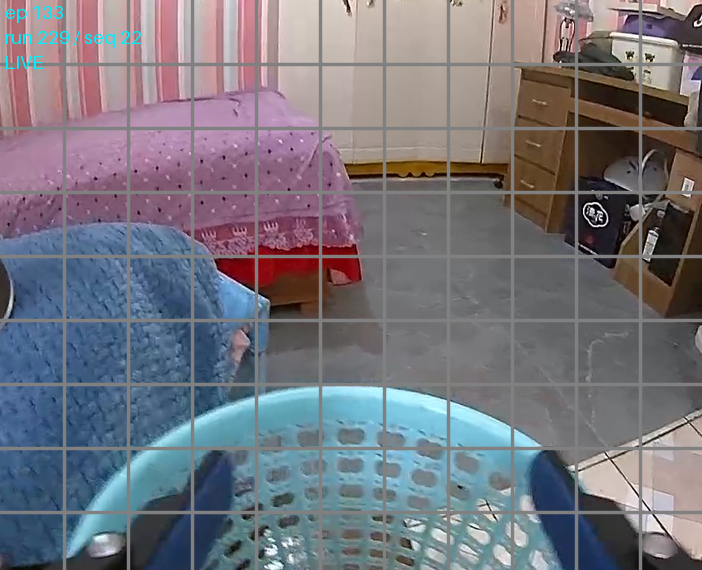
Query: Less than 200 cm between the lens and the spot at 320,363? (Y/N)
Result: Y.
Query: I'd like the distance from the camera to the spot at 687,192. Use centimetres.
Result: 113.4
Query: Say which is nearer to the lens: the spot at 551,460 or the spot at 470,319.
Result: spot at 551,460
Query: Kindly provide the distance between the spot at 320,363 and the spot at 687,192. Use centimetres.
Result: 122.3
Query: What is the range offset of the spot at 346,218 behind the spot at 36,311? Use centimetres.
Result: 74.7
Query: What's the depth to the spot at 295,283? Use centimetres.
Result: 118.1
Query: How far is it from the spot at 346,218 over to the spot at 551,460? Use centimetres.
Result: 98.4
